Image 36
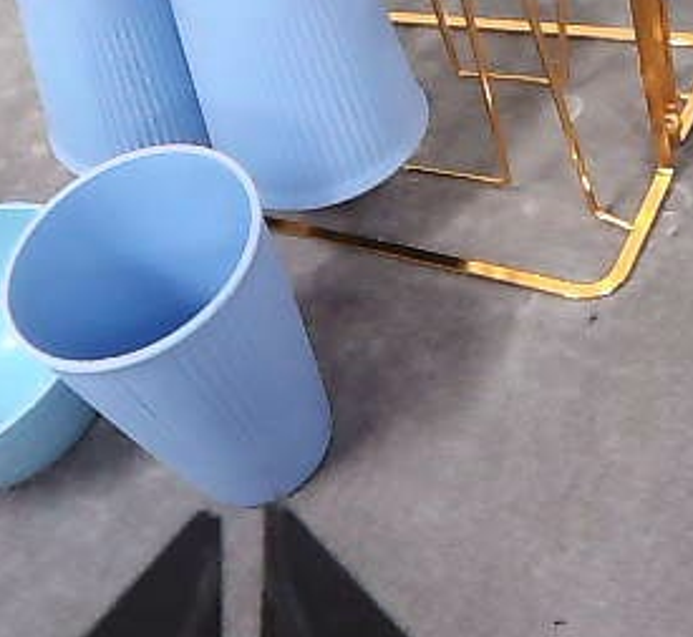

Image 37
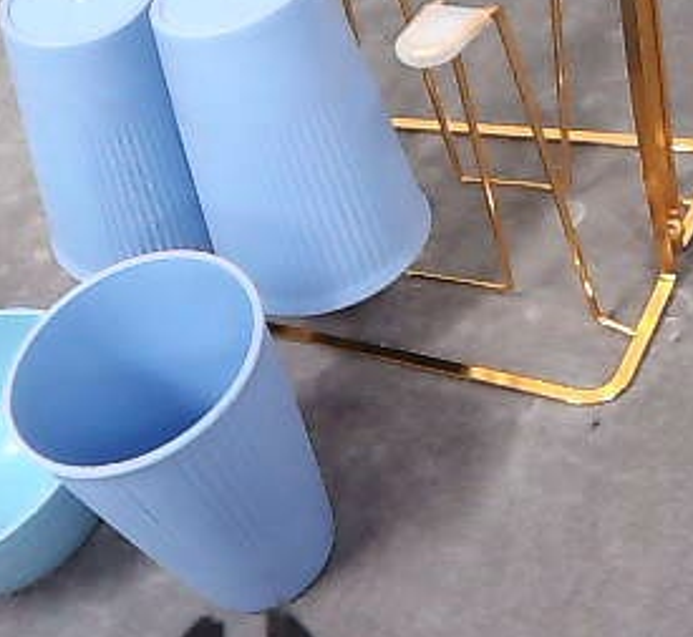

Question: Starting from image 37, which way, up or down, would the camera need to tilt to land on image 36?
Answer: down

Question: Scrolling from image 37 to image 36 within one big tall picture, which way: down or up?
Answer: down

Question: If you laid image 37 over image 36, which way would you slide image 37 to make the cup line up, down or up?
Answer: up

